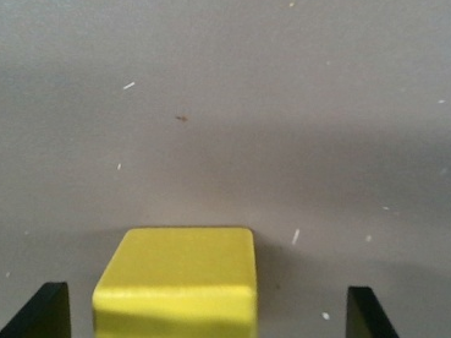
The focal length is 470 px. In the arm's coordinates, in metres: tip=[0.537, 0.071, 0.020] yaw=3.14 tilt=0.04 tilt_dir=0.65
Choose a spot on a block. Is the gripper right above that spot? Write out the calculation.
Block: at (176, 321)
Spot straight below the gripper: (212, 298)
Error right in the image: about -0.009 m
Error up in the image: about 0.004 m
Image right, in the arm's axes = (cos(yaw), sin(yaw)) = (cos(3.14), sin(3.14)) = (-1.000, 0.002)
Image up, in the arm's axes = (-sin(yaw), cos(yaw)) = (-0.002, -1.000)
Move = error right * image right + error up * image up = -0.009 * (-1.000, 0.002) + 0.004 * (-0.002, -1.000) = (0.009, -0.004) m
Target = tip + move = (0.537, 0.071) + (0.009, -0.004) = (0.546, 0.067) m
Length of the move = sqrt(0.009^2 + (-0.004)^2) = 0.010 m
Lined up (within 0.02 m)? 0.010 < 0.02, so yes
